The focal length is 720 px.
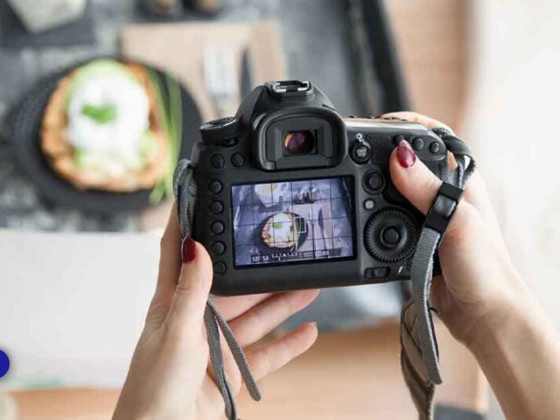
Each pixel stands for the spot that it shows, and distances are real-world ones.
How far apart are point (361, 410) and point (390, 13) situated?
68cm

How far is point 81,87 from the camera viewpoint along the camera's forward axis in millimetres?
1052

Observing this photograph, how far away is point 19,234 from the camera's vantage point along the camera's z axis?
0.69m

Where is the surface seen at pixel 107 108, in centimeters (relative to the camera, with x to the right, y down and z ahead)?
(-25, -15, 103)

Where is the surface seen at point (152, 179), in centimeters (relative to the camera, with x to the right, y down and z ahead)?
(-18, -4, 104)

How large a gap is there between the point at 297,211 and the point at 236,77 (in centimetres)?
59

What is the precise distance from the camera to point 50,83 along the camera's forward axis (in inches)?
42.2

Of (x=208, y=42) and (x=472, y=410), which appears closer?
(x=472, y=410)

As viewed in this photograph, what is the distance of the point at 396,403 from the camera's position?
31.2 inches

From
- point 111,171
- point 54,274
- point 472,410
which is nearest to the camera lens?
point 54,274

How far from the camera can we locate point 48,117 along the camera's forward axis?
1055mm

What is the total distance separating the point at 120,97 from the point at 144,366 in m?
0.58

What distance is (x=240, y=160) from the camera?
1.79 ft

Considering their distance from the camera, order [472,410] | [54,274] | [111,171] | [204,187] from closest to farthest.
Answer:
[204,187] < [54,274] < [472,410] < [111,171]

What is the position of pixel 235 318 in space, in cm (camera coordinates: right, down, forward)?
(-4, 10, 69)

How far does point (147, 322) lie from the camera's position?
0.59m

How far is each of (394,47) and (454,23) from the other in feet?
0.48

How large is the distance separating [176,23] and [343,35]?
0.27 metres

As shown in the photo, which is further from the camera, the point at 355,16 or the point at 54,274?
the point at 355,16

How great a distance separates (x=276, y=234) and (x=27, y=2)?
2.35 feet

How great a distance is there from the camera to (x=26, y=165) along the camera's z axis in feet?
3.39

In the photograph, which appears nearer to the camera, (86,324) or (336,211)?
(336,211)

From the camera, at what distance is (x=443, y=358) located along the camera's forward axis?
85 centimetres
